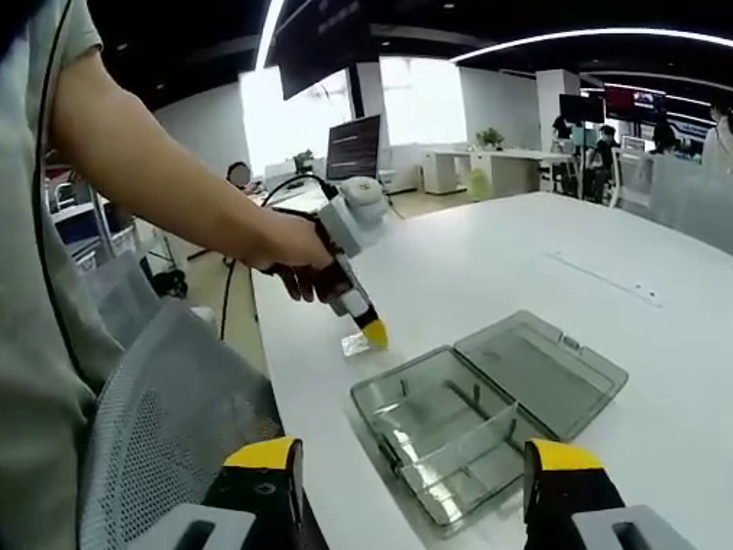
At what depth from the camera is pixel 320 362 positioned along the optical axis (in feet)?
1.286

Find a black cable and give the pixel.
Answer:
[224, 309]

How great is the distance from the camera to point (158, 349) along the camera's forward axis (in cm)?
24.2

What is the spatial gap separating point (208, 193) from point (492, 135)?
15.566 feet

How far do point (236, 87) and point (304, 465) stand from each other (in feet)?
15.694

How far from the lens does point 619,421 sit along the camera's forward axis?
199mm

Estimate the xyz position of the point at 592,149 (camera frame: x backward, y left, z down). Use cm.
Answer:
(-309.7, -300.3, -185.1)

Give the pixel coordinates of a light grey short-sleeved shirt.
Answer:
(12, 229)

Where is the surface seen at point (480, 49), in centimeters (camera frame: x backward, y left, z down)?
(-400.2, -180.8, -404.0)

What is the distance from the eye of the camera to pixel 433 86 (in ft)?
14.825

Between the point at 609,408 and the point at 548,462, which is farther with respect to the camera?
the point at 609,408

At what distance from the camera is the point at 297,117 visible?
396.5 cm

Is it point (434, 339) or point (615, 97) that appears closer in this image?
point (434, 339)

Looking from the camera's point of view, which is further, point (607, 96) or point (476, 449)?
point (607, 96)

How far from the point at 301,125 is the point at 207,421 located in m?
4.516

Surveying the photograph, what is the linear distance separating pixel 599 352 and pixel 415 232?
1.942ft

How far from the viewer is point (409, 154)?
4.814 metres

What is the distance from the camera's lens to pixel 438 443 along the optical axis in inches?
9.76

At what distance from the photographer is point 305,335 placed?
1.506ft
